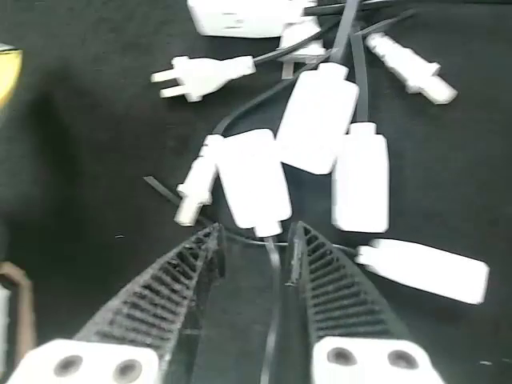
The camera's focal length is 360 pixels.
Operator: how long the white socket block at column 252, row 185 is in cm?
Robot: approx. 5.5 centimetres
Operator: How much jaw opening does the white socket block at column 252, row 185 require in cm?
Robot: approx. 3.2 centimetres
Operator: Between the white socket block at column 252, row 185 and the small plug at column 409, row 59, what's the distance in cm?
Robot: approx. 10.4 centimetres
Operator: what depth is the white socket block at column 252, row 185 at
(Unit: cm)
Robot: approx. 18.9 centimetres
